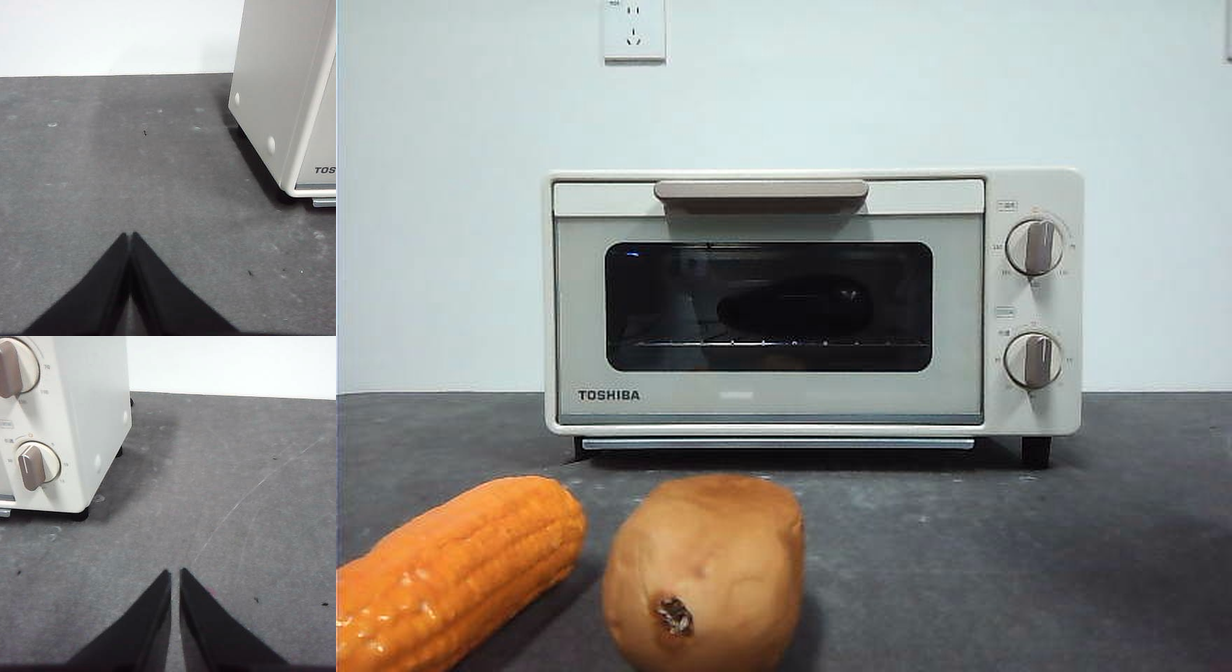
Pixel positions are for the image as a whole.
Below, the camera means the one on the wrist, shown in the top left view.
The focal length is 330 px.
Which gripper-frame move puts the fingers right at the oven at x=299, y=90?
a) 139 millimeters left, 31 millimeters up, 173 millimeters forward
b) 139 millimeters right, 31 millimeters up, 173 millimeters forward
c) 139 millimeters left, 31 millimeters down, 173 millimeters forward
d) 139 millimeters right, 31 millimeters down, 173 millimeters forward

b) 139 millimeters right, 31 millimeters up, 173 millimeters forward

